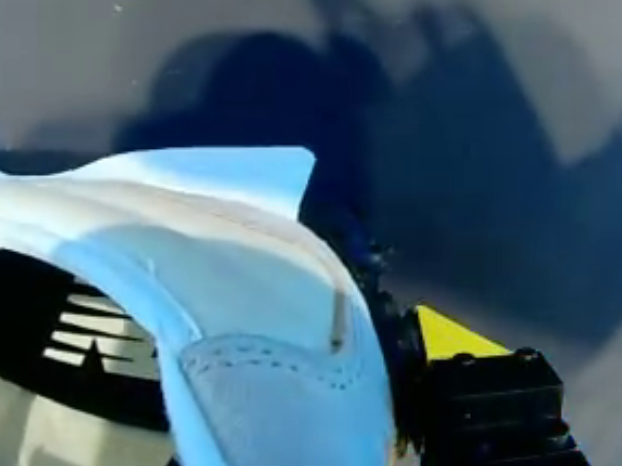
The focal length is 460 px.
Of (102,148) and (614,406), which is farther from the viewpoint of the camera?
(614,406)

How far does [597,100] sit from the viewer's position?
6.43 inches

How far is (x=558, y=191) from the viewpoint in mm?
171

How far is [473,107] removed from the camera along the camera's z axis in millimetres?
163

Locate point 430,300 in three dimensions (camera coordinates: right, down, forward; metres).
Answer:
(0.047, 0.028, 0.179)

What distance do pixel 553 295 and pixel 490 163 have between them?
68 millimetres

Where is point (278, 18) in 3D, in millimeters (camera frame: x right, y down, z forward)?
(-14, -78, 155)

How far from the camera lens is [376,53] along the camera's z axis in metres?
0.158

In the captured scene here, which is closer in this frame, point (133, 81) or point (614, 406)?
point (133, 81)

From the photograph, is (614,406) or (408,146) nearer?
(408,146)

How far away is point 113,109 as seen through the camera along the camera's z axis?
0.161 metres

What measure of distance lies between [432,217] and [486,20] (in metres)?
0.081

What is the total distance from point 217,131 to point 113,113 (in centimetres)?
4.3

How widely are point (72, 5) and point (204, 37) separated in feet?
0.202

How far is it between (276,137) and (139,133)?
53 millimetres

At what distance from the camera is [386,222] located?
0.172 m

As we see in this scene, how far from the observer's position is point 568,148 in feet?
0.549

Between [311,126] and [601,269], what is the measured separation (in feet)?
0.475

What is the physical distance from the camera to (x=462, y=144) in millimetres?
166

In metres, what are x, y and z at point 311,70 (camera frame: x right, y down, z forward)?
(-0.001, -0.059, 0.159)

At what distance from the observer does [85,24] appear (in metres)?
0.154
